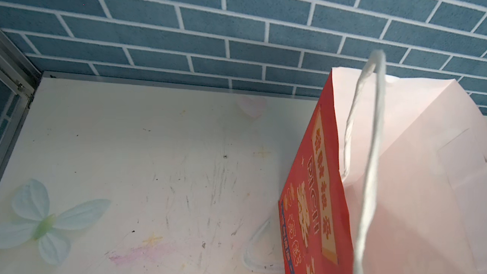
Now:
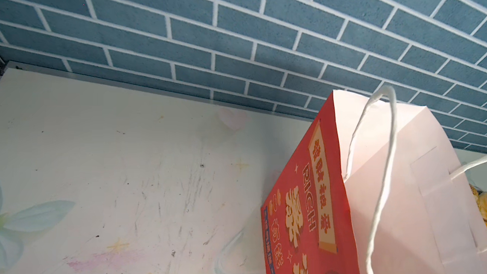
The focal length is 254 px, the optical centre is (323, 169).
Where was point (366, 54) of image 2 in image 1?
[388, 19]
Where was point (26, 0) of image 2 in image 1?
[47, 8]
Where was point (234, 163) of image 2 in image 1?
[257, 152]
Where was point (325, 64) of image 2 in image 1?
[344, 37]
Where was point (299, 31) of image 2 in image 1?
[313, 3]
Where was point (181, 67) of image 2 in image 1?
[197, 59]
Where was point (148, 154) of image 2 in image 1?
[174, 149]
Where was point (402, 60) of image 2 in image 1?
[431, 21]
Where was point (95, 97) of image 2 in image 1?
[121, 98]
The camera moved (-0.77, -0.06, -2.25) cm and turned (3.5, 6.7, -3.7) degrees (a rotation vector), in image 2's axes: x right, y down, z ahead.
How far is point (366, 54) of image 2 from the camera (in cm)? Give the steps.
In image 1: (388, 19)
Lens distortion: small, but non-square pixels can throw off triangulation
Depth by eye ≈ 44.4 cm
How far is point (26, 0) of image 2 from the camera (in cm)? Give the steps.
In image 1: (47, 8)
Lens distortion: small, but non-square pixels can throw off triangulation
Depth by eye ≈ 32.2 cm
